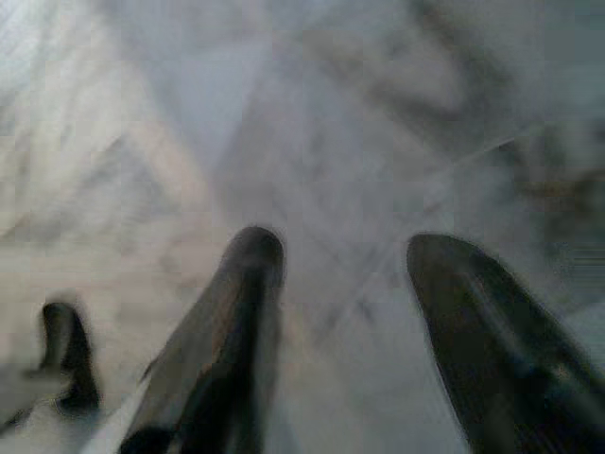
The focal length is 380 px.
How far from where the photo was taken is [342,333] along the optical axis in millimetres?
636

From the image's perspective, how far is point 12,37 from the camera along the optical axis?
2.185 ft

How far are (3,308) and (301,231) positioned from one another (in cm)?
52.7

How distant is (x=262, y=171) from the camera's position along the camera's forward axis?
25.45 inches

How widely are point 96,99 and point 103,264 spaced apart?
28.5cm

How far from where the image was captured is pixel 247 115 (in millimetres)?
649

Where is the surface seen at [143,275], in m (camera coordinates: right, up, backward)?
(-0.272, -0.089, -0.649)

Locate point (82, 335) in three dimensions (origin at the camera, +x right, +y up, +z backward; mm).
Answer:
(-372, -189, -643)

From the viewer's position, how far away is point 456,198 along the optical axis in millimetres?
645

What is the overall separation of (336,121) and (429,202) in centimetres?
20.8

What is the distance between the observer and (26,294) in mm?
652

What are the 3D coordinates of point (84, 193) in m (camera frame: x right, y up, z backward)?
(-0.376, 0.052, -0.655)

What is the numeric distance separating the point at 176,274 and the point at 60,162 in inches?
11.11

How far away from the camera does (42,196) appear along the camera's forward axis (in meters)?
0.657

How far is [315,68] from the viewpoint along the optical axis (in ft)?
2.121

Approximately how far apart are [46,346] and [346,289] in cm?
50.4

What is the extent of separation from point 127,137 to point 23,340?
15.29 inches

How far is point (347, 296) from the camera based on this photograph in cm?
63.7
